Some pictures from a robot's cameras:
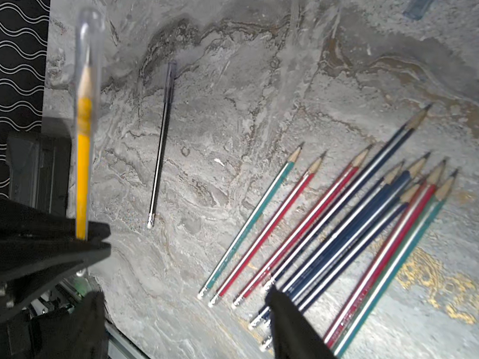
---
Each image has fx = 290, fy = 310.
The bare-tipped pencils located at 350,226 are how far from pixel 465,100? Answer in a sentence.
The distance is about 104 millimetres.
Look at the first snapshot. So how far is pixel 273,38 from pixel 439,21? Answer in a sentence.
That's roughly 120 millimetres.
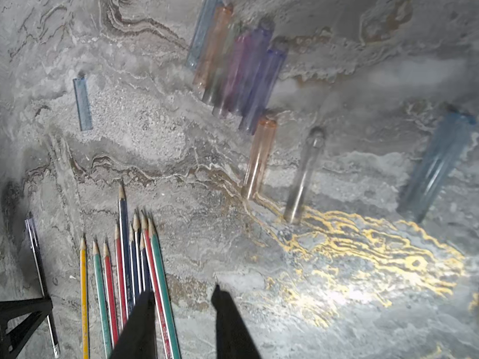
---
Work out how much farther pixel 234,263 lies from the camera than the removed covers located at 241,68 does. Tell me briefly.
44 millimetres.
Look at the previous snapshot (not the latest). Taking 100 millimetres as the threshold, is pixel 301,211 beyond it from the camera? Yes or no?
yes
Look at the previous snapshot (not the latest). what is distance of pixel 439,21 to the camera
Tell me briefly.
Roughly 207 millimetres.
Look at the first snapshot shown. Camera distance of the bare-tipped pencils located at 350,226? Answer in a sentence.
The camera is 242 millimetres from the bare-tipped pencils located at 350,226.
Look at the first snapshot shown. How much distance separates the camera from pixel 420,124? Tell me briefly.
Looks like 217 millimetres.
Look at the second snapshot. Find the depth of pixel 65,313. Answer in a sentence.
Pixel 65,313 sits about 373 millimetres away.
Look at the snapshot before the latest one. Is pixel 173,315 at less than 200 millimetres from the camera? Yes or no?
no
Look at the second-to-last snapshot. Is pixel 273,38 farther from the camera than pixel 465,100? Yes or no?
yes
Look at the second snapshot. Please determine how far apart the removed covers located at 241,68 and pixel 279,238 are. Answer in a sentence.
I'd say 101 millimetres.
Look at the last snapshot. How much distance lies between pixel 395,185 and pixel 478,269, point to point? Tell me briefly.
Looks like 44 millimetres.
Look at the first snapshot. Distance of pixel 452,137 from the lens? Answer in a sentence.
That's 208 millimetres.
